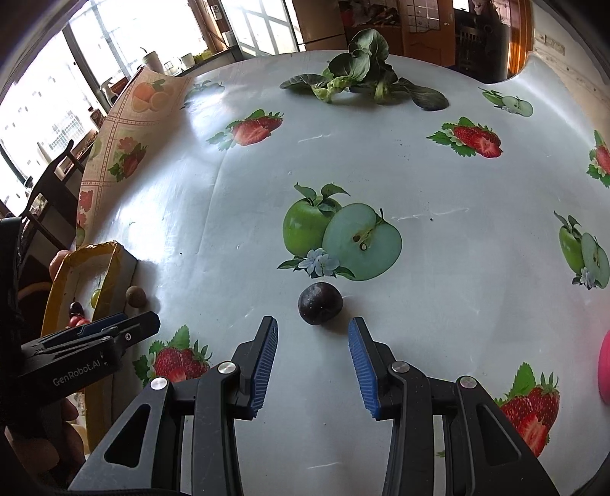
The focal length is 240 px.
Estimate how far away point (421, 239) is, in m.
0.155
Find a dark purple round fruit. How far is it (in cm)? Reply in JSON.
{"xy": [320, 302], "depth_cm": 13.6}
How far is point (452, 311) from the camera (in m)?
0.128
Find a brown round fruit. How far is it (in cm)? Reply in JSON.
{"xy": [136, 297], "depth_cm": 17.6}
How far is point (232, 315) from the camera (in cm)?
16.4
